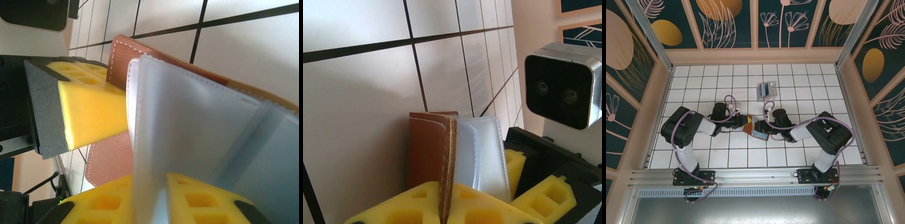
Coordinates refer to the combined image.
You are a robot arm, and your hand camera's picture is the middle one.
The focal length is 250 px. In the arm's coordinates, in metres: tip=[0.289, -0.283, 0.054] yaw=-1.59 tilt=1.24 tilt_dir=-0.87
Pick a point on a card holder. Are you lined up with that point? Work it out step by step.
Card holder: at (429, 150)
Spot straight below the gripper: (353, 188)
Gap right in the picture ≈ 0.016 m
Gap up in the picture ≈ 0.017 m
Picture right, in the arm's axes = (cos(yaw), sin(yaw)) = (cos(-1.59), sin(-1.59)) = (-0.019, -1.000)
Picture up, in the arm's axes = (-sin(yaw), cos(yaw)) = (1.000, -0.019)
Move = gap right × picture right + gap up × picture up = 0.016 × (-0.019, -1.000) + 0.017 × (1.000, -0.019) = (0.017, -0.016) m
Goal = tip + move = (0.289, -0.283) + (0.017, -0.016) = (0.306, -0.299) m
Distance to move = √(0.017² + (-0.016)²) = 0.023 m
Lined up (within 0.02 m)? 0.023 ≥ 0.02, so no
